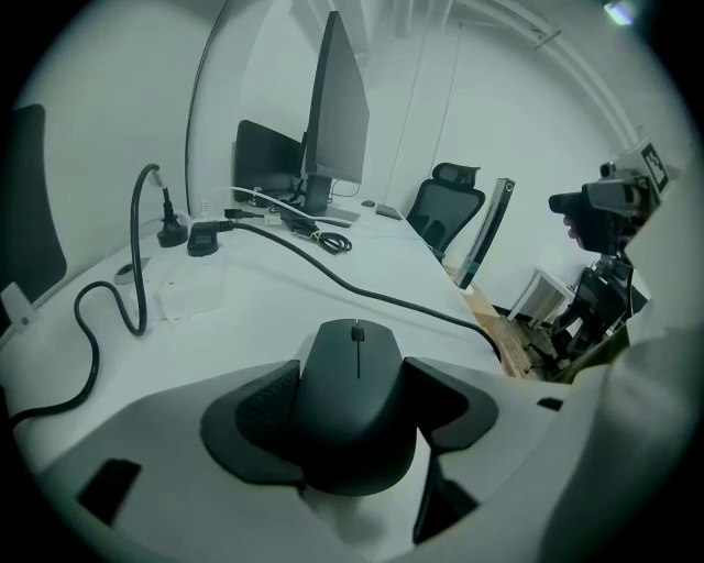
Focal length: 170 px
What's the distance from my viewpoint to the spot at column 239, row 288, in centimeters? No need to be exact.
15 centimeters
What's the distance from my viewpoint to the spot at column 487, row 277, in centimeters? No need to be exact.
151 centimeters
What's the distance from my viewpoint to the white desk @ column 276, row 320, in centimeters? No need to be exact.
14 centimeters
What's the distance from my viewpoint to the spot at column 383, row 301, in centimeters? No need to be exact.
20 centimeters
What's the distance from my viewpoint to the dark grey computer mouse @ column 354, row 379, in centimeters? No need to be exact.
9 centimeters
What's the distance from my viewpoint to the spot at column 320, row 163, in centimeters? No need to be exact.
23 centimeters
